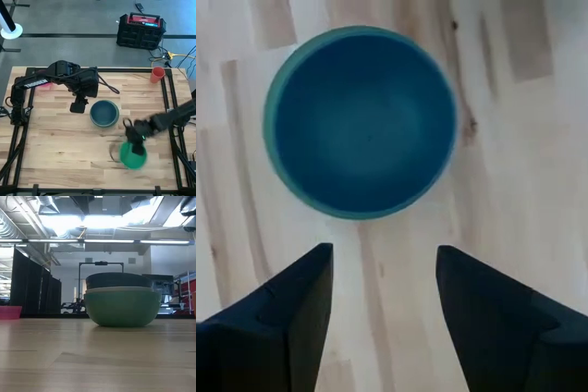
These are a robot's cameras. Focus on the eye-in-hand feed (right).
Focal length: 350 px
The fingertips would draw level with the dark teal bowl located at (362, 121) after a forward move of 25 cm.
